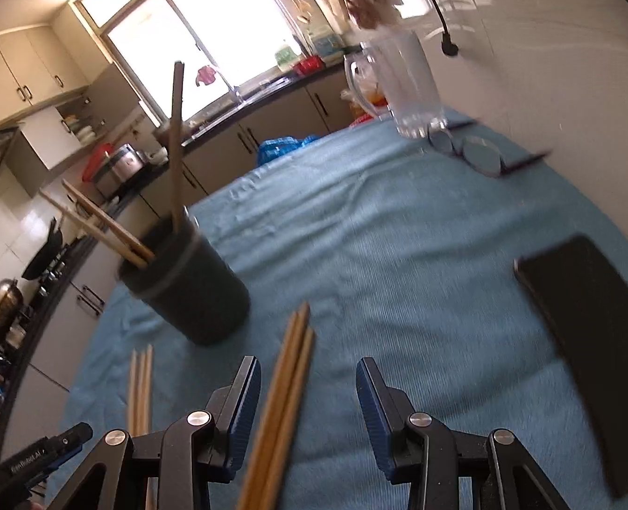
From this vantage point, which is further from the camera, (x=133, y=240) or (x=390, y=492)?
(x=133, y=240)

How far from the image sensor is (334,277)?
9.18 inches

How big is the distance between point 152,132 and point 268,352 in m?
1.914

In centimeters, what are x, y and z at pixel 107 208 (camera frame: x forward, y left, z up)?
(124.6, 110.4, 29.0)

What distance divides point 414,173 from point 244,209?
9.86 inches

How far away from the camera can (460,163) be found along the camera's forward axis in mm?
274

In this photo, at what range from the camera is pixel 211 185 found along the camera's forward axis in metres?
1.476

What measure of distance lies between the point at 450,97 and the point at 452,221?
0.597 m

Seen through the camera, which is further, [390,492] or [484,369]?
[484,369]

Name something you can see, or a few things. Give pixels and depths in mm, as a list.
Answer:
- dark holder (200,289): 208 mm
- blue-clothed counter (405,257): 213 mm

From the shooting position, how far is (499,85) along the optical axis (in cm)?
37.4

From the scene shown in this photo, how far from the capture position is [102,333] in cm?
37.3

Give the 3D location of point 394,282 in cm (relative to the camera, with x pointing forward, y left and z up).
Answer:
(20.1, -5.8, -1.9)

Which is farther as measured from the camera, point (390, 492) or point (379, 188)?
point (379, 188)

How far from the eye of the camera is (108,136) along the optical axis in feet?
5.318

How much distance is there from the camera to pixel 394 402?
81 millimetres

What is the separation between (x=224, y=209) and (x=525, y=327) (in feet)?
1.463

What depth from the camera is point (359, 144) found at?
41.9cm
